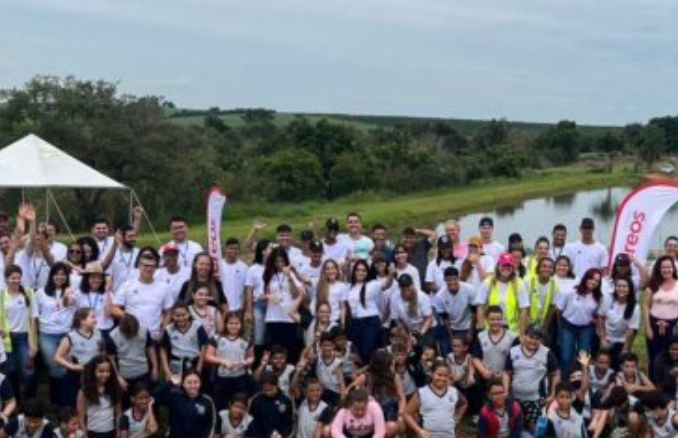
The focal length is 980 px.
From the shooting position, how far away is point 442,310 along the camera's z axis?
9562 millimetres

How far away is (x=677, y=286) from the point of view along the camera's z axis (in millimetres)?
9078

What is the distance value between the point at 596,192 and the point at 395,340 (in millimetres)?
57419

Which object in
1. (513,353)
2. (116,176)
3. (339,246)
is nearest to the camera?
(513,353)

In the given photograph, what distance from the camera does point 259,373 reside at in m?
8.61

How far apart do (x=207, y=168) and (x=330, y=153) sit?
61.0ft

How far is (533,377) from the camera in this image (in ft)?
27.9

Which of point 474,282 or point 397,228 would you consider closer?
point 474,282

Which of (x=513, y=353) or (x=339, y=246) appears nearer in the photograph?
(x=513, y=353)

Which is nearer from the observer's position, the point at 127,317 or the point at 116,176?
the point at 127,317

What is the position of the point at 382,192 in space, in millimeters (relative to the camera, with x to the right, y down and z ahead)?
(2203, -1280, 48996)

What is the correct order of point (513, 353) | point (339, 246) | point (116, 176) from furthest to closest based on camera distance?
point (116, 176) → point (339, 246) → point (513, 353)

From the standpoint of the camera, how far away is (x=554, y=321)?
9620mm

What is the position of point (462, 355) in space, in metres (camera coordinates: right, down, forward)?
(1.15, 1.26, 8.97)

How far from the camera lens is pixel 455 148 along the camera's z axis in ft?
247

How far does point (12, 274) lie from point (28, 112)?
958 inches

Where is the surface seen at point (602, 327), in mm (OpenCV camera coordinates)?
(2533, 1039, 9275)

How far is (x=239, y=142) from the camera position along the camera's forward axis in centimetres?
5948

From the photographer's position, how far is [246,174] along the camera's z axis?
133 feet

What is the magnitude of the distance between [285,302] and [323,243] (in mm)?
1413

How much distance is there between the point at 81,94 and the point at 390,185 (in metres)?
21.8

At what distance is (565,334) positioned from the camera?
370 inches

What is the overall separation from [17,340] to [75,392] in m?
0.79
